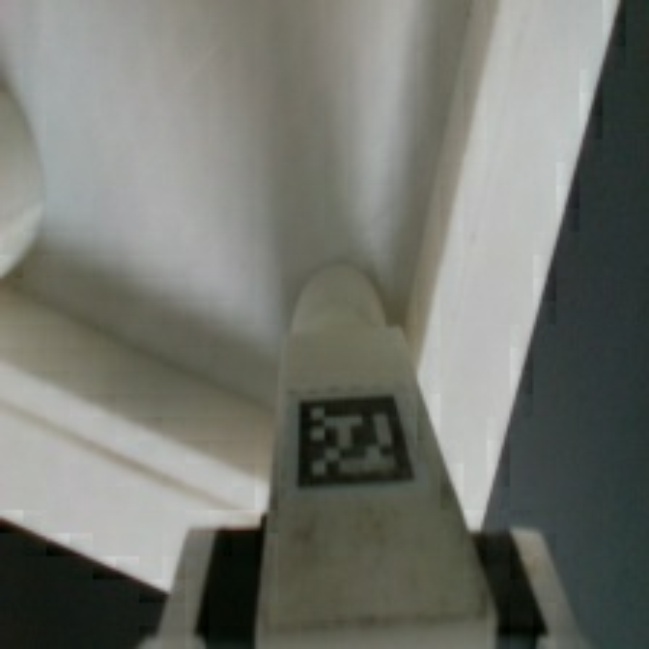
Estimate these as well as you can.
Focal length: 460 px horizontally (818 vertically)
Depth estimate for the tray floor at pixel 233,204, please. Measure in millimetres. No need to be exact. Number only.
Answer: 144
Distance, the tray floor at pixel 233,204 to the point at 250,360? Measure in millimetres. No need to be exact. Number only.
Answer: 30
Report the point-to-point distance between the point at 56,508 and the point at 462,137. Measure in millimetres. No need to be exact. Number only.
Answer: 129
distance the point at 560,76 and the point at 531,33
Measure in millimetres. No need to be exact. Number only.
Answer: 10
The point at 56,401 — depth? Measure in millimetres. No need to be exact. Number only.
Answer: 128
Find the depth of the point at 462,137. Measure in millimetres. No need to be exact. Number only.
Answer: 124
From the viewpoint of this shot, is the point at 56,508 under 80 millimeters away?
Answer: no
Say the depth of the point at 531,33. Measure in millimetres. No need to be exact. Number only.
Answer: 110
